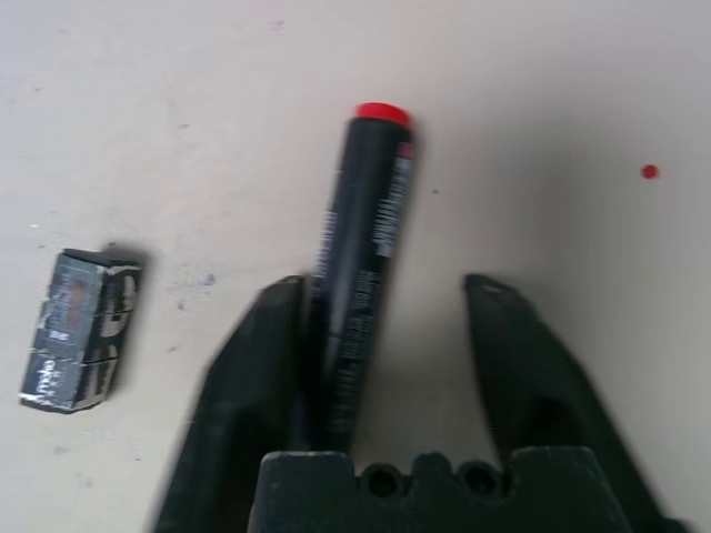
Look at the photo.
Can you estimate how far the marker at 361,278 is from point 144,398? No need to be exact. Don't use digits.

seven centimetres

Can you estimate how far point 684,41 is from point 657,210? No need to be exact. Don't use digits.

five centimetres

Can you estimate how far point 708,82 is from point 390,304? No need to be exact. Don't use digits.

eleven centimetres

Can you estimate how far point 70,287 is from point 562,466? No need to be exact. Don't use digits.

twelve centimetres

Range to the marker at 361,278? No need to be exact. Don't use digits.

eleven centimetres

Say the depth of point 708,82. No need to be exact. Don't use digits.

twelve centimetres

